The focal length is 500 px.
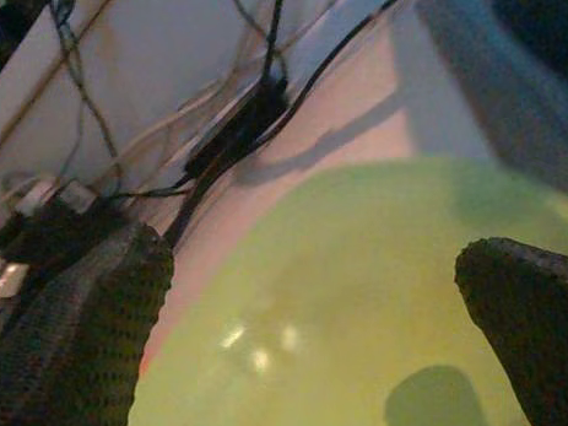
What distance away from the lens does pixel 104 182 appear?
0.630 m

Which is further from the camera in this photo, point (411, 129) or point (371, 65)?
point (371, 65)

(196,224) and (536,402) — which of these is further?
(196,224)

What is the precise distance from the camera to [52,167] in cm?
64.1

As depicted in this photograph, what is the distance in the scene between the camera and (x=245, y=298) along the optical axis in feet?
0.858

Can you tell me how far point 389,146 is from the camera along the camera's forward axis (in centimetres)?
29.0

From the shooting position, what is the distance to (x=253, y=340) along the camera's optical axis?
0.242m

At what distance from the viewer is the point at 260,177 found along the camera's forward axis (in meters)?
0.418

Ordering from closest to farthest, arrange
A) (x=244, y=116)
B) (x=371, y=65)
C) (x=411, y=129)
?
(x=411, y=129) < (x=371, y=65) < (x=244, y=116)

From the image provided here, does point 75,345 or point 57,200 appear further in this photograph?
point 57,200

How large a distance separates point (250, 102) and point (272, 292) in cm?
29.1

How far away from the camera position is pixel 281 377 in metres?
0.213

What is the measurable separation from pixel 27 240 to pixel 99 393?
22.24 inches

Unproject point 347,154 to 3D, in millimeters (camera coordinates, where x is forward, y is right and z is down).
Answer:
(329, 42, -38)

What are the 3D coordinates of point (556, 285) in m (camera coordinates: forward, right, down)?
(0.074, 0.040, 0.011)

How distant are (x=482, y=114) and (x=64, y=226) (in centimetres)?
48.9

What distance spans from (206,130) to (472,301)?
0.498 m

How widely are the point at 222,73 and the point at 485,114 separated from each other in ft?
1.151

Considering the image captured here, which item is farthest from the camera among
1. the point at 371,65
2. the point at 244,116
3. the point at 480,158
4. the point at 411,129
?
the point at 244,116

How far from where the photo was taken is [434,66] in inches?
12.49

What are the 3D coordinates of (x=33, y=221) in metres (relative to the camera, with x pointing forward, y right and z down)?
(0.569, -0.288, 0.010)

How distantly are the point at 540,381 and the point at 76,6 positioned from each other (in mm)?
550

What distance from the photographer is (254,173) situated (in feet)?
1.427
